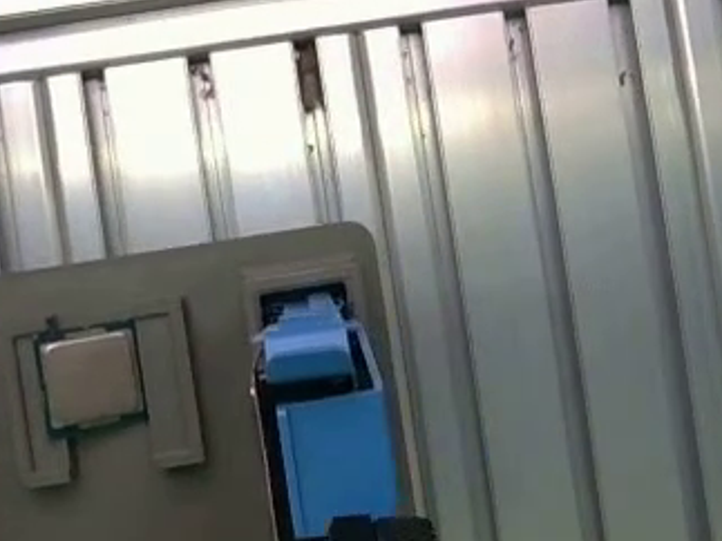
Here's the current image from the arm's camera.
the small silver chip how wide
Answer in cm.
approx. 3.2cm

